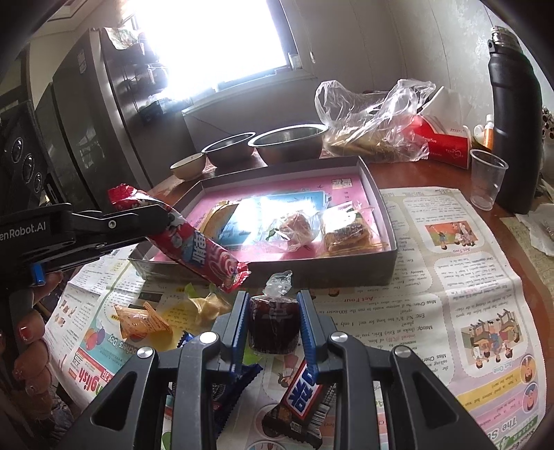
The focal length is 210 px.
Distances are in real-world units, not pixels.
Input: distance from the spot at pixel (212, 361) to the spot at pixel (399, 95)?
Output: The spot at pixel (212, 361) and the spot at pixel (399, 95) sit about 14.5 inches from each other.
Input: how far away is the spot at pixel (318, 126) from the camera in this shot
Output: The spot at pixel (318, 126) has a depth from the camera of 16.7 inches.
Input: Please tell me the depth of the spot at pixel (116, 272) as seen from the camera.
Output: The spot at pixel (116, 272) appears at a camera distance of 11.1 inches.
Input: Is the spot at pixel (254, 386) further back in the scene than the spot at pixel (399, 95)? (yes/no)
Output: No
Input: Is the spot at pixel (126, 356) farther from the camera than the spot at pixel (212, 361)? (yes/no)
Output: Yes
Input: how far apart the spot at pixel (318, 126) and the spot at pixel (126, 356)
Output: The vector from the spot at pixel (318, 126) to the spot at pixel (126, 356) has a length of 21.0 inches.
